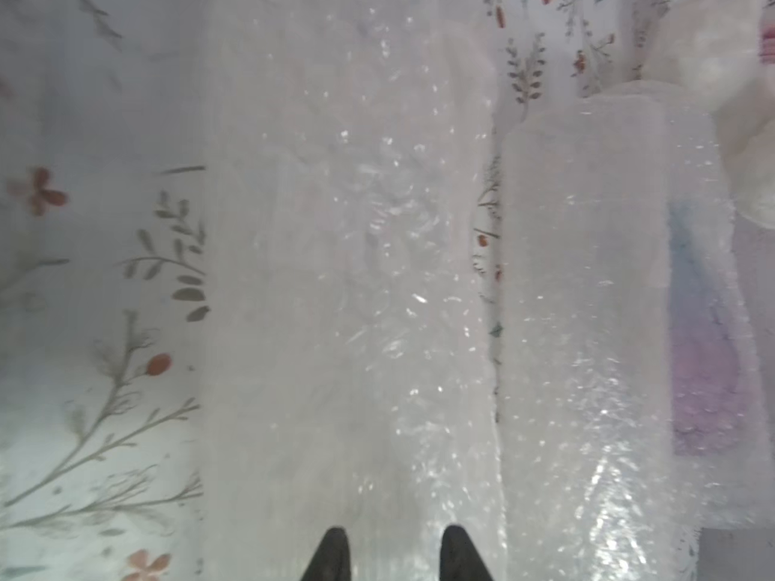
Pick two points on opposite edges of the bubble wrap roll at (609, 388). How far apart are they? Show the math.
Real size ≈ 7.8 cm
Opposite edges: (502, 392), (669, 387)
Apparent size = √((669 - 502)² + (392 - 387)²) = 167 px
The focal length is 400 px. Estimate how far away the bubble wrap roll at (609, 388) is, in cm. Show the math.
Distance = focal length · real size / apparent size = 400 · 7.8 / 167 = 18.7 cm
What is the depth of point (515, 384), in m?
0.20
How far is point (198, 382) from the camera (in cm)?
13.8
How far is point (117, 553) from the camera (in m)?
0.13
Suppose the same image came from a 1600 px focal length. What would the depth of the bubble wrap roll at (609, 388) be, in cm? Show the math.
Distance = focal length · real size / apparent size = 1600 · 7.8 / 167 = 74.7 cm
